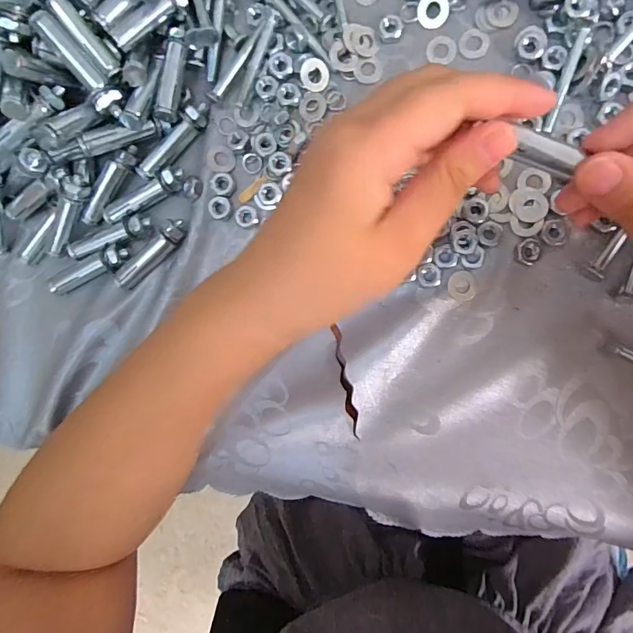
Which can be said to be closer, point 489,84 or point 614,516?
point 489,84

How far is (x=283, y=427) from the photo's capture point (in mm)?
247

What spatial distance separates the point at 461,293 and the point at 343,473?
4.83 inches

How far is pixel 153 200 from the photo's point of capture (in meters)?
0.268

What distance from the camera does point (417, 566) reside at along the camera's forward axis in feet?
1.192

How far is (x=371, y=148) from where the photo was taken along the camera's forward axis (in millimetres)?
138

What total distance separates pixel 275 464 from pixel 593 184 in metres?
0.210

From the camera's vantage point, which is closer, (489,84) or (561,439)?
(489,84)

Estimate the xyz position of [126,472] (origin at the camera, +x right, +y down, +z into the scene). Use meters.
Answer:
(-0.091, 0.075, 0.209)

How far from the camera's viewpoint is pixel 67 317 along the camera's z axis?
0.278m

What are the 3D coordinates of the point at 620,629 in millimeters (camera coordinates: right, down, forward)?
(251, 259, 340)

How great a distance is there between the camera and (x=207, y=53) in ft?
0.850

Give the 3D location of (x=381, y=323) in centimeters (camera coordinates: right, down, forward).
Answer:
(3.7, 0.4, 24.3)

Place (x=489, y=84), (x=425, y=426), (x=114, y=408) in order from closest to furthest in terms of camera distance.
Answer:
(x=489, y=84) → (x=114, y=408) → (x=425, y=426)

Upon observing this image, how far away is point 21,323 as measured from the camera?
11.19 inches

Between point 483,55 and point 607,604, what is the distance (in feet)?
1.416

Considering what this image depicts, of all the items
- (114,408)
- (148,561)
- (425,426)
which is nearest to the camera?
(114,408)

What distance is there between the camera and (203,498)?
1.161 meters

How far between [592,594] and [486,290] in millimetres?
300

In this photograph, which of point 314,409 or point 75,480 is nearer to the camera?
point 75,480

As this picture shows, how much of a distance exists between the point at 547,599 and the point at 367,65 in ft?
1.337

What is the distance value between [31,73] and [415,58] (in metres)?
0.208

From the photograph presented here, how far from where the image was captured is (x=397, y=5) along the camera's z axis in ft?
0.804
